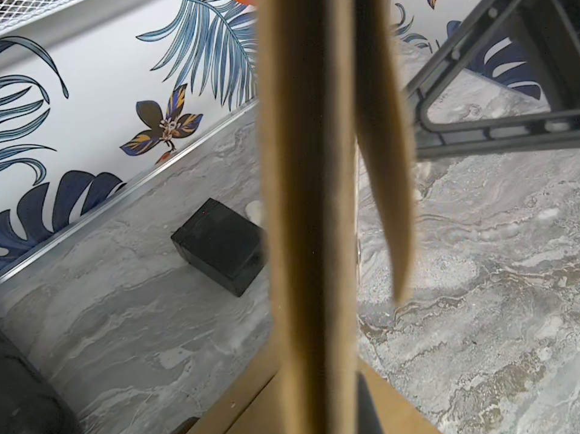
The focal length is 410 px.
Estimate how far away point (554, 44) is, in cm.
13.5
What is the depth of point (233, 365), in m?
0.438
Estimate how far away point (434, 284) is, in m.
0.495
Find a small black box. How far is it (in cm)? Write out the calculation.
Pixel: (220, 245)
Endpoints: (187, 220), (260, 271)
Size in the image = √((260 - 187)² + (271 - 220)²) = 89 px
Actual size ≈ 11.0 cm
Depth = focal length · actual size / size in the image = 410 · 11.0 / 89 = 50.7 cm
